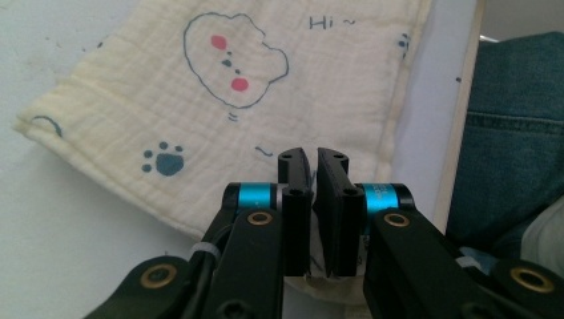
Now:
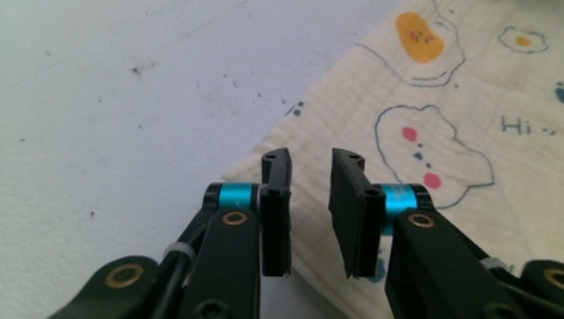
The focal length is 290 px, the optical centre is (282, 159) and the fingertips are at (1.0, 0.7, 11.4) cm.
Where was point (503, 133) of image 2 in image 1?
[310, 30]
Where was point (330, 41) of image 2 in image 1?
out of view
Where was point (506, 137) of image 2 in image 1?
[312, 33]
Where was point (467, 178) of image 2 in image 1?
[268, 76]
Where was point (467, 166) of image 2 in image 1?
[269, 65]
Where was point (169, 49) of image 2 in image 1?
out of view
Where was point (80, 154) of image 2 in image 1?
out of view
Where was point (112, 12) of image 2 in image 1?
out of view
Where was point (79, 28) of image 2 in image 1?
out of view
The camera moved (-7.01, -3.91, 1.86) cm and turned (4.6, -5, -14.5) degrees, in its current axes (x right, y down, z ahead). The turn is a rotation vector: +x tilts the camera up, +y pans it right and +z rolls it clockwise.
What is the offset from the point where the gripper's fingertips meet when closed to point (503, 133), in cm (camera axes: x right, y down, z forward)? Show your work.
In image 1: (310, 30)
Lens distortion: small
With the camera's turn undone = (310, 30) rotated by (-4.6, 5, 14.5) degrees = (363, 69)
Disparity in x = 363 - 503 = -140 px
Pixels from centre = 363 - 282 = 81 px
Depth = (focal length × move right - pixels from centre × move ahead) / disparity = (290 × (-7.01) - 81 × 1.86) / (-140) = (-2032.9 - 150.66) / (-140) = -2183.56 / (-140) = 15.6 cm
Right of the camera ≈ 12.1 cm
Down from the camera ≈ -1.4 cm
Offset = (right, down, depth) - fingertips = (12.1, -1.4, 15.6) - (1.0, 0.7, 11.4) = (11.1, -2.1, 4.2) cm
If I closed now, would that point be between the fingertips? no
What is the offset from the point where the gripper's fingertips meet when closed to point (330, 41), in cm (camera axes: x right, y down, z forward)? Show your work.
In image 1: out of view, so can't triangulate
Depth by eye ≈ 18.9 cm
Right of the camera = (x - centre x) × depth / focal length = (330 - 282) × 18.9 / 290 = 3.1 cm
Down from the camera = (y - centre y) × depth / focal length = (41 - 159) × 18.9 / 290 = -7.7 cm
Offset = (right, down, depth) - fingertips = (3.1, -7.7, 18.9) - (1.0, 0.7, 11.4) = (2.1, -8.4, 7.5) cm
If I closed now, would that point be between the fingertips? no
